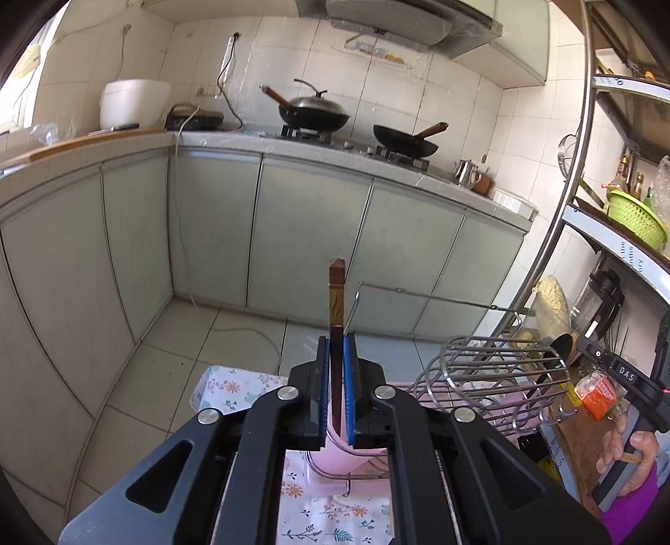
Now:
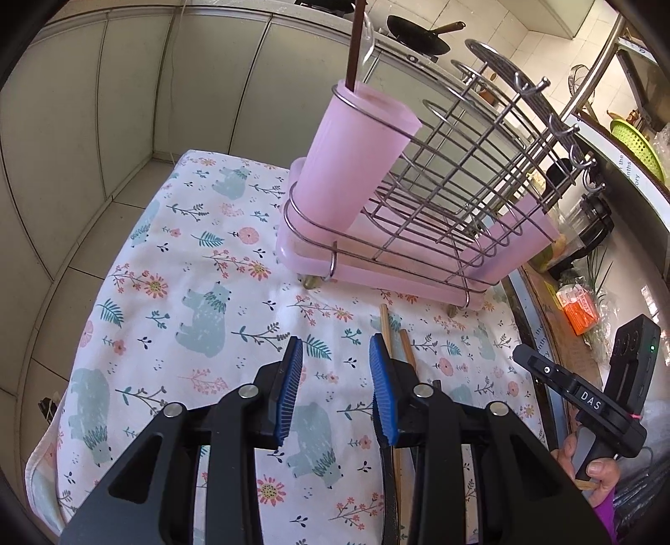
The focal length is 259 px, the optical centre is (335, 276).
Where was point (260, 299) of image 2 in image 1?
[298, 510]
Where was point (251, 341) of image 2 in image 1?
[295, 538]
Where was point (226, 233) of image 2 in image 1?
hidden
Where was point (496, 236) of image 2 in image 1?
hidden
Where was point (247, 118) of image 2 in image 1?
[259, 262]
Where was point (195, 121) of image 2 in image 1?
[210, 266]
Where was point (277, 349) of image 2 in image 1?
[314, 541]
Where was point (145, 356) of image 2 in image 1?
out of view
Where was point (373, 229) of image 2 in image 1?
hidden
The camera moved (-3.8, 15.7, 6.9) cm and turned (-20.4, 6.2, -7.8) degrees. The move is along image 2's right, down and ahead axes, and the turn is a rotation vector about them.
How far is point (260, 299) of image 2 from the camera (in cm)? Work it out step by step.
Same point in image 1: (298, 510)
Lens distortion: too large to triangulate
Depth ≈ 21.1 cm
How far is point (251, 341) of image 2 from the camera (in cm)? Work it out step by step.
Same point in image 1: (295, 538)
Lens distortion: too large to triangulate
Depth ≈ 18.5 cm
